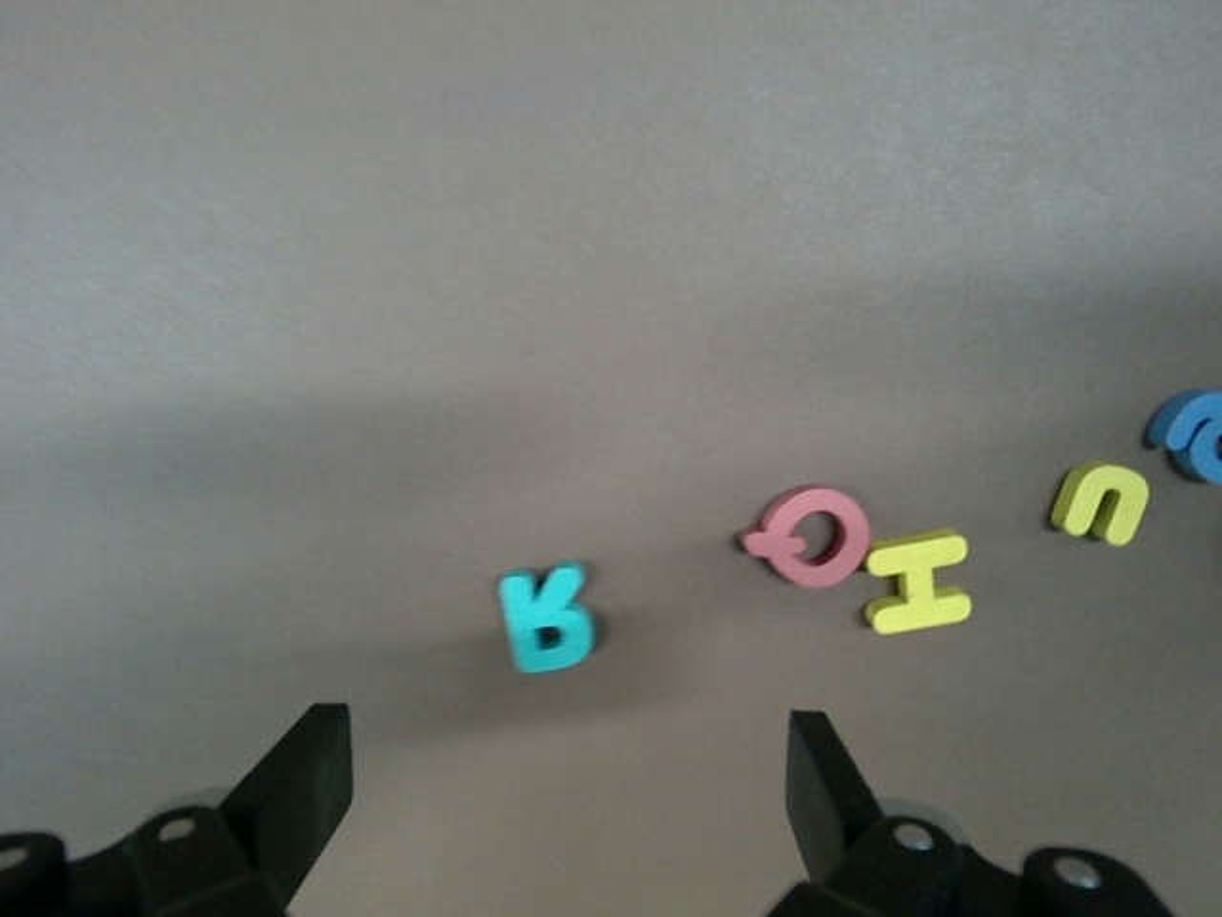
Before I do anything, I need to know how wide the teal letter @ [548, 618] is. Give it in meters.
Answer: 0.027 m
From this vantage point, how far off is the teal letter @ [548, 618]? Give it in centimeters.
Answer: 23.5 cm
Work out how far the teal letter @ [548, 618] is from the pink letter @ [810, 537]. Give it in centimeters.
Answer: 8.8 cm
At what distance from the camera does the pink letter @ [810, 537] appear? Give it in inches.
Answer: 9.4 in
